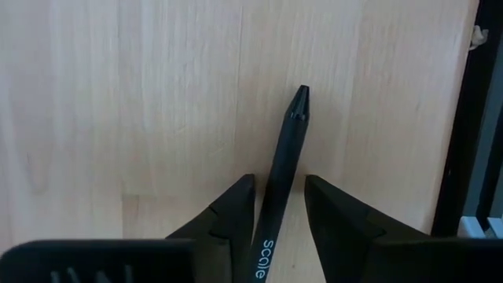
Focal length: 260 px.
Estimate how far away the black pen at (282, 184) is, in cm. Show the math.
Physical span ≈ 1.0 cm
Opposite edges: (267, 181), (291, 187)
Span in pixels = √((291 − 267)² + (187 − 181)²) = 25 px
Distance from the camera = focal length × physical span ÷ span in pixels = 260 × 1.0 ÷ 25 = 10.4 cm
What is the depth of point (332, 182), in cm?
10.8
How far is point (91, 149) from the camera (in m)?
0.102
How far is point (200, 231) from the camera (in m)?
0.061
